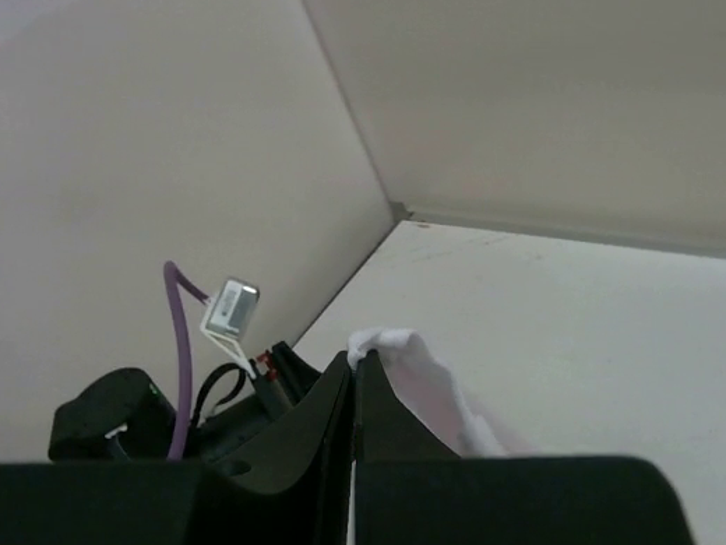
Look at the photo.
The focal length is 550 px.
Let me know the depth of pixel column 697, row 538. Use inches. A rough figure will do. Digits only. 19
how about pixel column 464, row 144, is it farther than 20 in from the camera
(yes/no) yes
What's the range from the camera to pixel column 175, row 354? Use inches. A rough figure will do. Digits only. 32
I'd like the distance from the camera to pixel column 582, row 433. Use inches. A rough figure will do. Digits only. 23
Depth reading at pixel column 313, row 24? Use inches. A rough figure will do. Digits only. 35
Kindly provide the distance between pixel column 464, row 144 and pixel column 313, row 24. Use inches. A rough figure will do. Digits only. 12
Give me the depth of pixel column 675, row 210. Use inches. A rough figure will do. Digits only. 28
